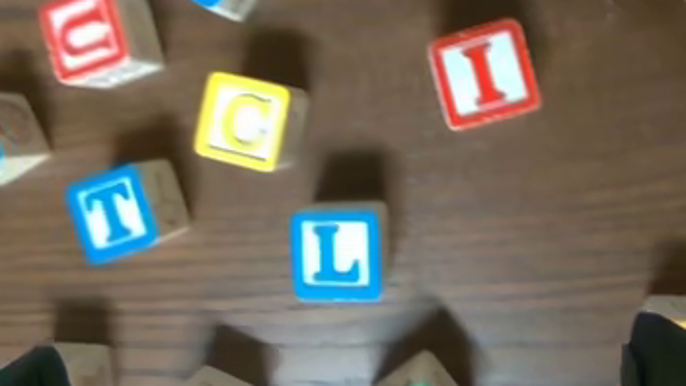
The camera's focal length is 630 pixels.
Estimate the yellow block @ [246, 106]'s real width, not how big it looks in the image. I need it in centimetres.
roughly 3.0 cm
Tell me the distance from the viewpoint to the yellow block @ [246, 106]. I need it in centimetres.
Depth: 21.9 cm.
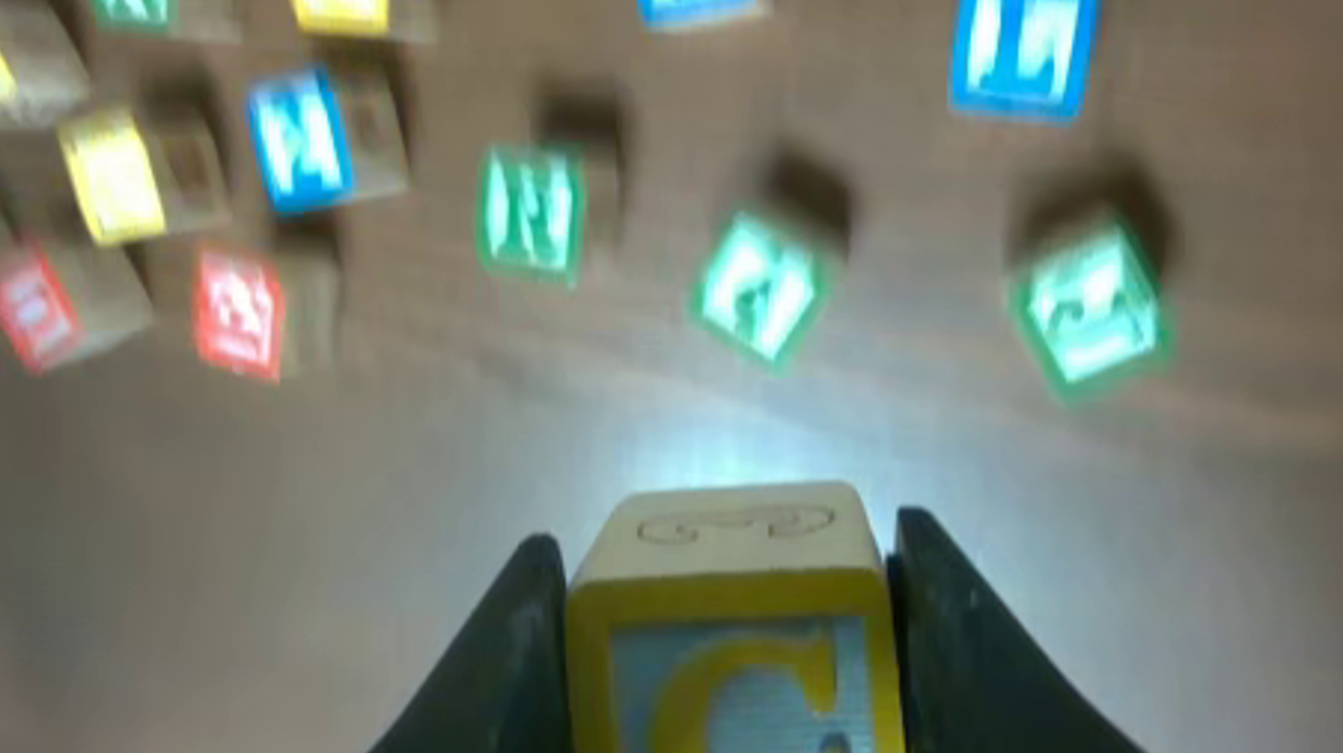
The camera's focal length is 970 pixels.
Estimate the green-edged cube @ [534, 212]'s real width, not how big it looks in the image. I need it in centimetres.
roughly 3.0 cm
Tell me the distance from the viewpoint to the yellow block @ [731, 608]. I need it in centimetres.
Depth: 8.2 cm.
